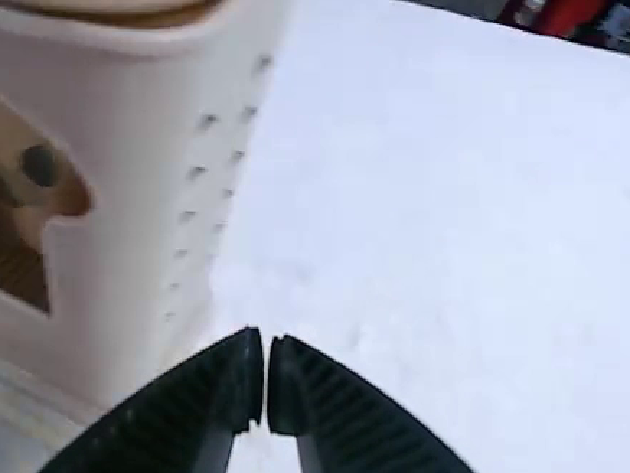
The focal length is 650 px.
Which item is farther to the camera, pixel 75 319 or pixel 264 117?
pixel 264 117

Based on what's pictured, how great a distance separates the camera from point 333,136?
0.343 m

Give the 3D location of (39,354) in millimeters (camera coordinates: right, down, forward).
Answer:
(-88, 38, 208)

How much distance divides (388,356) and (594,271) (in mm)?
128

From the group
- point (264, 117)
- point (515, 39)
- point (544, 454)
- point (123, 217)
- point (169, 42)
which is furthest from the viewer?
point (515, 39)

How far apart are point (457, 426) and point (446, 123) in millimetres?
183

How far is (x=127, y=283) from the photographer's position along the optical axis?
164 millimetres

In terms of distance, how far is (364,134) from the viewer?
350mm

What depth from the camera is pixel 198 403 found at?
111 millimetres

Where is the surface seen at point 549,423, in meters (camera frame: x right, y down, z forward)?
(0.096, 0.076, 0.266)

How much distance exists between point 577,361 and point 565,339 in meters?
0.011

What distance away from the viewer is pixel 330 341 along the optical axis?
266 millimetres

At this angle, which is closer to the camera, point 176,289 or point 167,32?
point 167,32

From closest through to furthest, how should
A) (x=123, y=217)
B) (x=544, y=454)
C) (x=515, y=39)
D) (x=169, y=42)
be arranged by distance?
(x=169, y=42) → (x=123, y=217) → (x=544, y=454) → (x=515, y=39)

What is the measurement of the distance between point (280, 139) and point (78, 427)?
17.3 centimetres

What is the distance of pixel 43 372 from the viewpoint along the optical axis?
218mm

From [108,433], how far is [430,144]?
284 millimetres

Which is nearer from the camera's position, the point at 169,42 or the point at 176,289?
the point at 169,42

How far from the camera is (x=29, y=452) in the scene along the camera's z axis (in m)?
0.210

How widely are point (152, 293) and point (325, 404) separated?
7.8cm

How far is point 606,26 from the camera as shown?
1.296 meters

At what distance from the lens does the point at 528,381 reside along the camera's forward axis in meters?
0.276

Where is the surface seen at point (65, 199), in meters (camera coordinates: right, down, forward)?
(-0.056, -0.008, 0.146)
